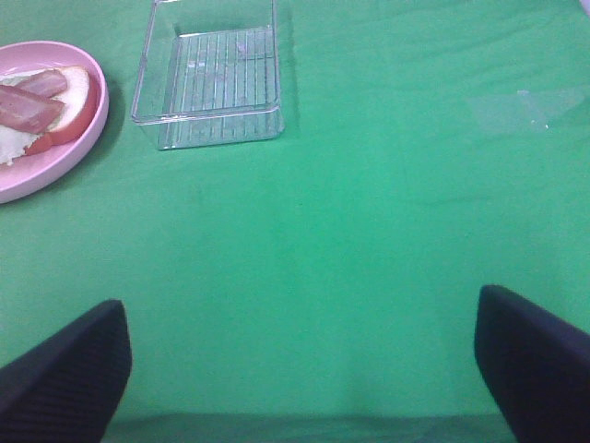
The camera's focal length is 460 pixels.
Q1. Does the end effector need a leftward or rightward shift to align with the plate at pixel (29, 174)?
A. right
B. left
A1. B. left

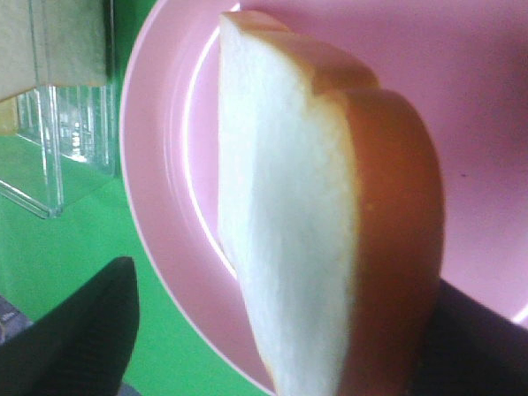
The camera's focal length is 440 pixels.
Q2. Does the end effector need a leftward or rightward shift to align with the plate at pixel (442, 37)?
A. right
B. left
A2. A. right

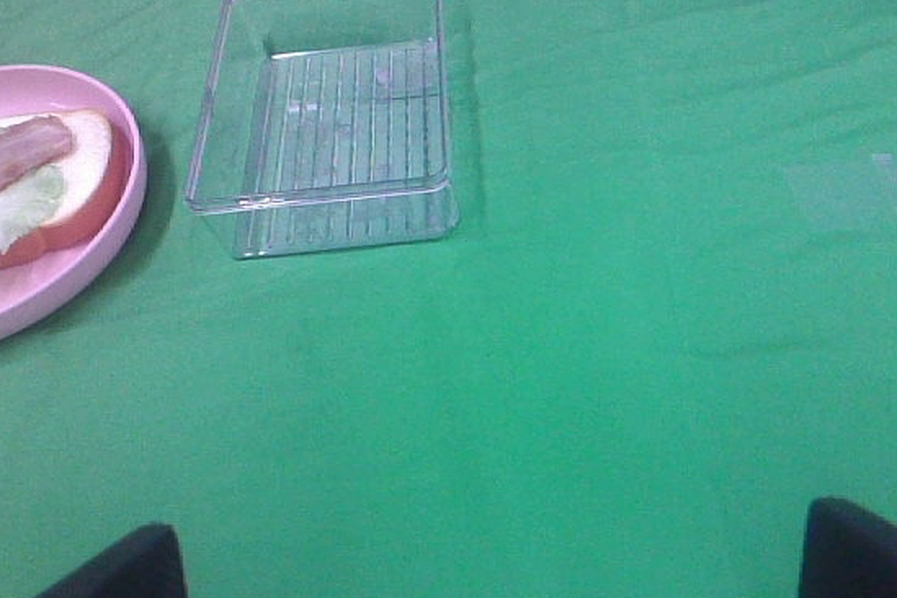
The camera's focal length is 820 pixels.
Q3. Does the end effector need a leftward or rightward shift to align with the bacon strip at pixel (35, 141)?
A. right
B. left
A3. B. left

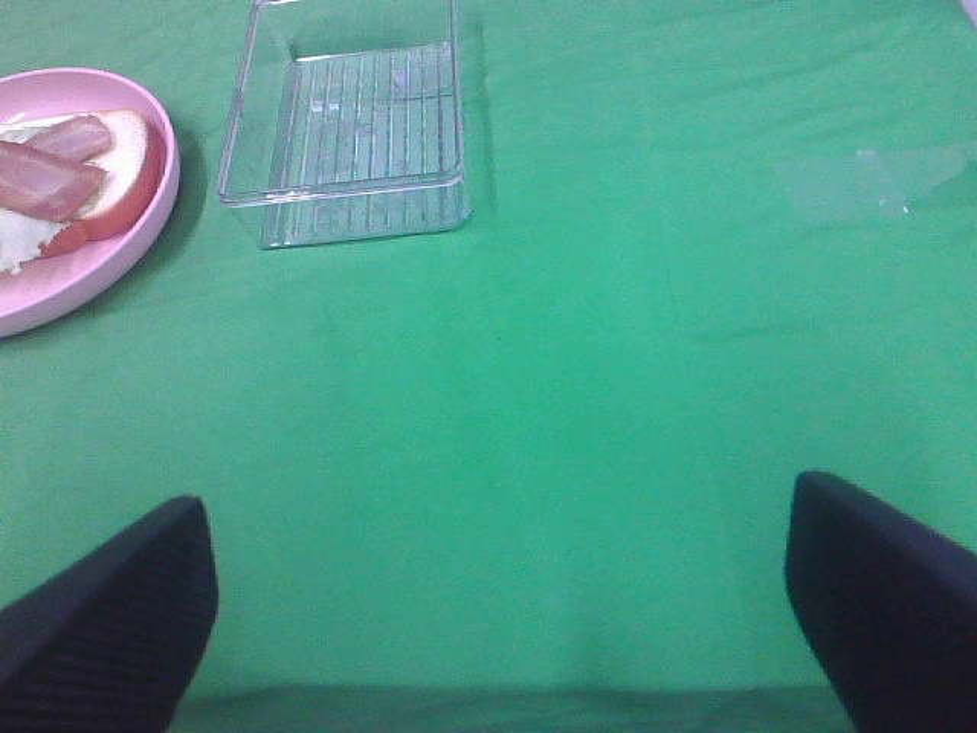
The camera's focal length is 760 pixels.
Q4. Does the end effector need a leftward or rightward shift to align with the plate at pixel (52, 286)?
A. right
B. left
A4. B. left

